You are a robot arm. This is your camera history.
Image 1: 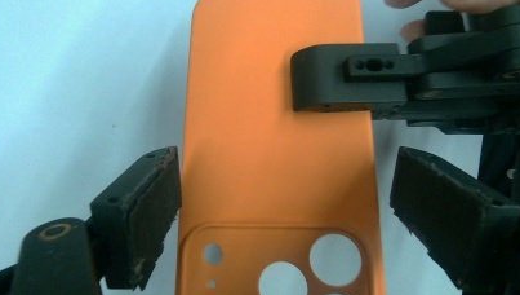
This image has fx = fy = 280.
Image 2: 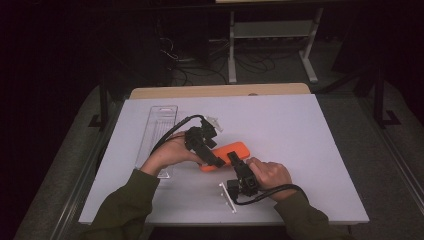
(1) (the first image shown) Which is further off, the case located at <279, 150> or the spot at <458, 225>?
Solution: case located at <279, 150>
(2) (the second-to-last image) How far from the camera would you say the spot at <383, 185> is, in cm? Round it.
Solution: 20
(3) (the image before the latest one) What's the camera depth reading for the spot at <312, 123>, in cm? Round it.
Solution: 9
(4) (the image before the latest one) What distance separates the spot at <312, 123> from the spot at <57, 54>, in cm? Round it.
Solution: 18
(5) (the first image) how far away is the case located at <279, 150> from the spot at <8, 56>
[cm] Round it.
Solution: 19
